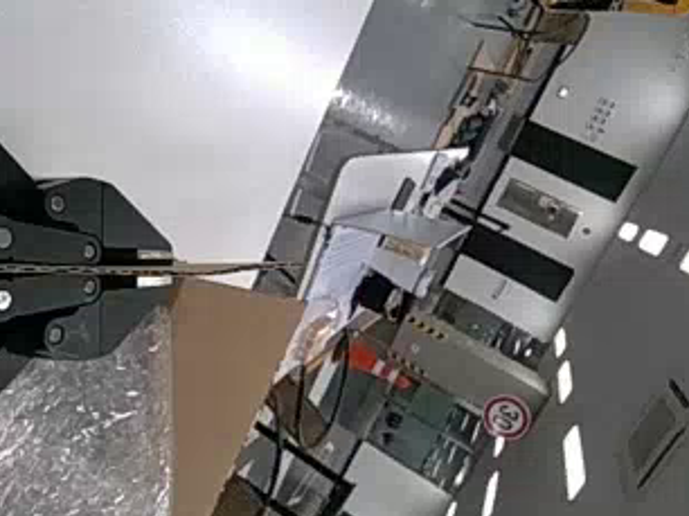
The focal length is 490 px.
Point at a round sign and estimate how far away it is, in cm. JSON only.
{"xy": [507, 415], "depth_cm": 480.8}
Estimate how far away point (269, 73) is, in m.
0.41
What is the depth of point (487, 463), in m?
9.28
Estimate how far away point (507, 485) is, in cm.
717.4
